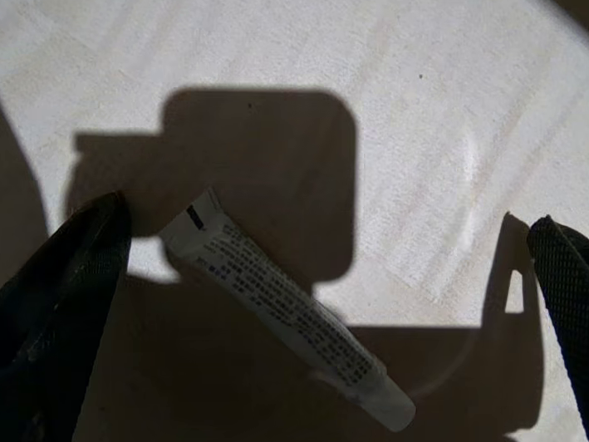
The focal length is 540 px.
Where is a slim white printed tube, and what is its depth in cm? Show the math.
Position in the image: (204, 238)
Edge pixels: (183, 212), (397, 430)
Size in the image = sqrt((397 - 183)^2 + (430 - 212)^2) = 305 px
Real size ≈ 8.0 cm
Distance = focal length * real size / size in the image = 540 * 8.0 / 305 = 14.2 cm
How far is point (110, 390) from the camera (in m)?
0.133
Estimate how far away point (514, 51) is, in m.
0.135
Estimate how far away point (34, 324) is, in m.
0.079
